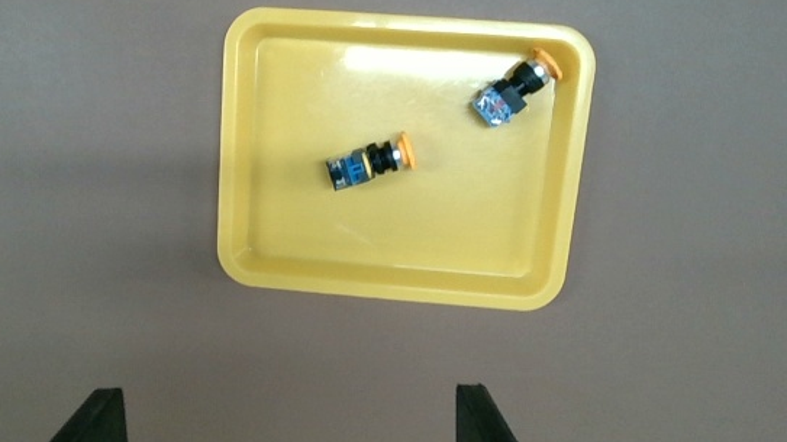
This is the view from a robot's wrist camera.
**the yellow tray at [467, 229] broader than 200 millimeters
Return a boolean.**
true

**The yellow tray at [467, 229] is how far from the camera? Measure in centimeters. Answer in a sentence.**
Seen from the camera, the yellow tray at [467, 229] lies at a depth of 55 centimeters.

